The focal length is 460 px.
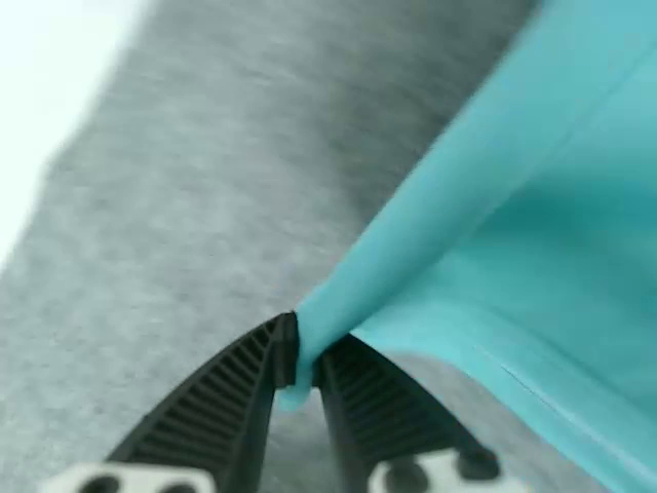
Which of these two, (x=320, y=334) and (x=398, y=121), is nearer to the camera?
(x=320, y=334)

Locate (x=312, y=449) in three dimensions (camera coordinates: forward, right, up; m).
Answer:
(0.237, -0.007, -0.102)

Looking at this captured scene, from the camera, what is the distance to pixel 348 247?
223 millimetres

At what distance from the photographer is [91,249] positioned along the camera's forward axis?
287mm

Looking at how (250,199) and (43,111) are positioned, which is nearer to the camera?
(250,199)

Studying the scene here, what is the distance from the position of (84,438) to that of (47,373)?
0.05 meters

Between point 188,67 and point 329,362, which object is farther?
point 188,67

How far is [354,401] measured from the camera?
9.9 cm

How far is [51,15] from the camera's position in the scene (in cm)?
27.5

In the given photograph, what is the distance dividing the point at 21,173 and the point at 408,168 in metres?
0.25

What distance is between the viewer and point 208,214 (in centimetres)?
25.3

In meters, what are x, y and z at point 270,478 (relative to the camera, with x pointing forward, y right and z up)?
(0.248, -0.030, -0.122)

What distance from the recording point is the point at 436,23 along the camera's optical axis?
0.661ft

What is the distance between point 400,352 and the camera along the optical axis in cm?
20.8

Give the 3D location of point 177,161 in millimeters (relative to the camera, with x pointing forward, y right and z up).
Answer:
(259, -84, 48)

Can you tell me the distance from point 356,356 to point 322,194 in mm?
124

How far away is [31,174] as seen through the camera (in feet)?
0.99

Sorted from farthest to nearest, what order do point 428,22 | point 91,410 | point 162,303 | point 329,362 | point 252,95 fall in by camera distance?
point 91,410, point 162,303, point 252,95, point 428,22, point 329,362

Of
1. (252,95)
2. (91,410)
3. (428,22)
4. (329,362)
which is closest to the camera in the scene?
(329,362)

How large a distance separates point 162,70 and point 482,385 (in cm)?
23.2

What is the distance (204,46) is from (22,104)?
5.37 inches

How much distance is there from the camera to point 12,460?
333mm

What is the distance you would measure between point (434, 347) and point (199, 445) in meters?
0.12
